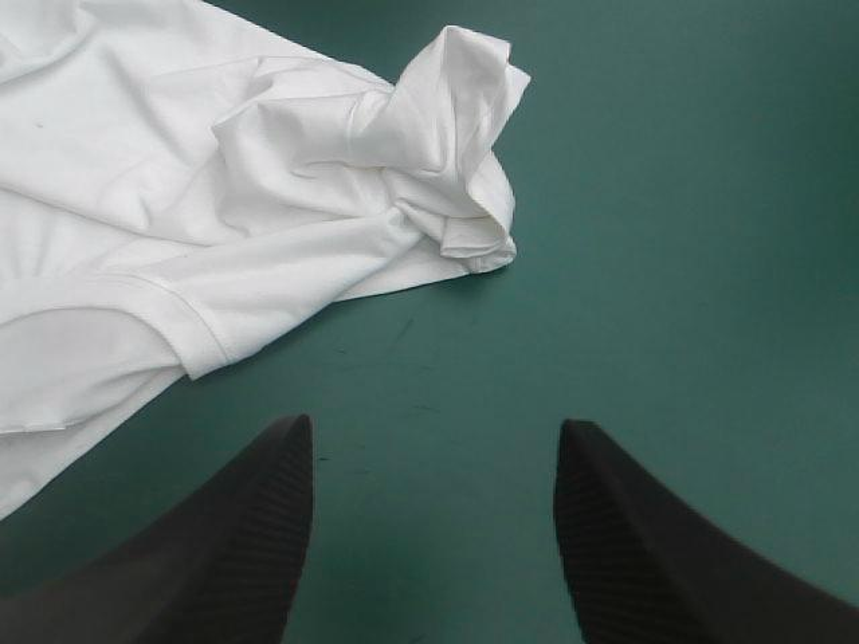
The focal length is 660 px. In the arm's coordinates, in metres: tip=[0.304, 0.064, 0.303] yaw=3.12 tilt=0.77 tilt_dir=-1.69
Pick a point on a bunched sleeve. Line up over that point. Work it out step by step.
Bunched sleeve: pixel (451, 134)
Spot straight below the gripper: (381, 531)
Error right in the image ≈ 0.023 m
Error up in the image ≈ 0.187 m
Image right, in the arm's axes = (cos(yaw), sin(yaw)) = (cos(3.12), sin(3.12)) = (-1.000, 0.022)
Image up, in the arm's axes = (-sin(yaw), cos(yaw)) = (-0.022, -1.000)
Move = error right × image right + error up × image up = 0.023 × (-1.000, 0.022) + 0.187 × (-0.022, -1.000) = (-0.027, -0.186) m
New position = tip + move = (0.304, 0.064) + (-0.027, -0.186) = (0.277, -0.122) m
Distance to move = √((-0.027)² + (-0.186)²) = 0.188 m
Lined up to begin with (within 0.02 m)? 0.188 ≥ 0.02, so no
